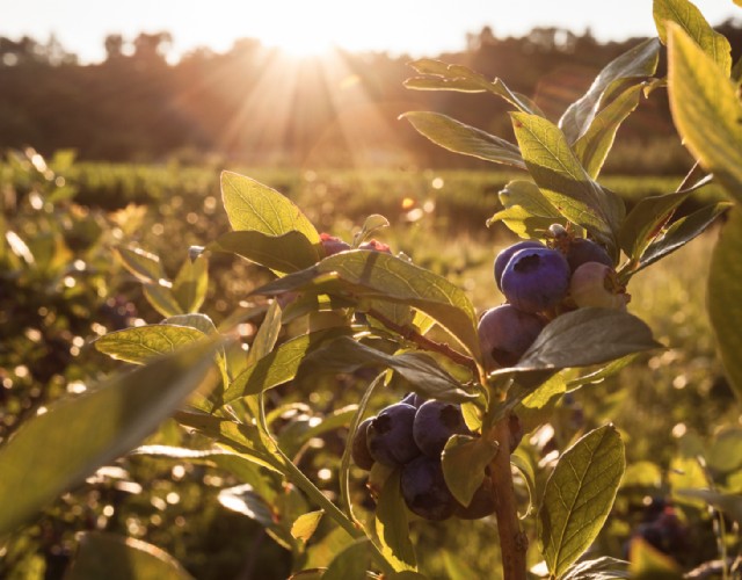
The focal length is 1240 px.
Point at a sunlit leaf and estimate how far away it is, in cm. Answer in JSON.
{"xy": [567, 179], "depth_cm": 29.4}
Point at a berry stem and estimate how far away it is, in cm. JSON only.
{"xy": [426, 341], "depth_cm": 29.8}
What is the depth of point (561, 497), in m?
0.310
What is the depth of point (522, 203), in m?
0.326
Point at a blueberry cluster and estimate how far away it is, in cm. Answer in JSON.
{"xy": [544, 291], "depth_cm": 28.6}
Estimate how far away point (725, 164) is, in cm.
20.5
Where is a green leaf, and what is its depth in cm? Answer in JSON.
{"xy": [387, 287], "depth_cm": 25.7}
